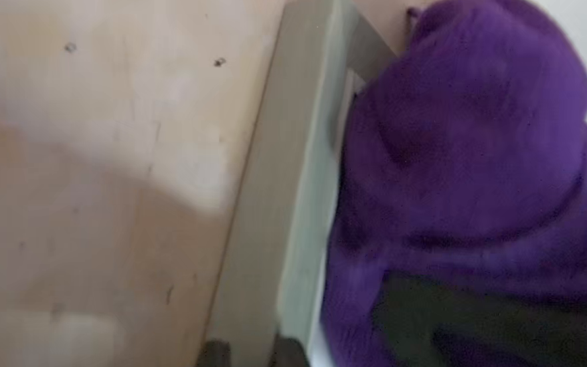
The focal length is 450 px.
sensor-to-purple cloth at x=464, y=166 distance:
10.4 cm
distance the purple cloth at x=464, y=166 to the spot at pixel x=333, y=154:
3.2 cm
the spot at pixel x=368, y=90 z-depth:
12.6 cm
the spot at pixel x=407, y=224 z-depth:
11.0 cm
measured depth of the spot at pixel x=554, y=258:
10.7 cm
